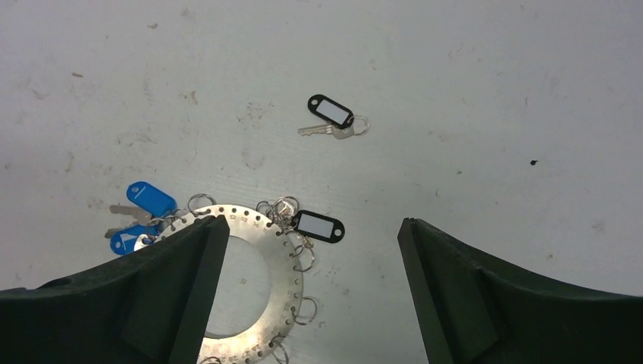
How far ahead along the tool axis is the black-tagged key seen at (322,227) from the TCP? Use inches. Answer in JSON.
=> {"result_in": 3.0}
